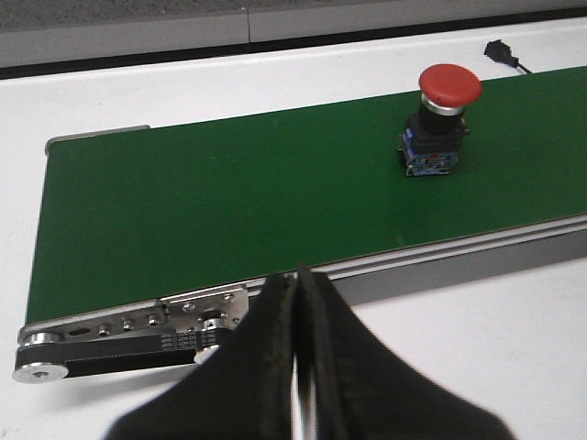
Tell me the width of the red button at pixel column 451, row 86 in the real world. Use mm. 36 mm
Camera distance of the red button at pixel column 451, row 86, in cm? 27.6 cm
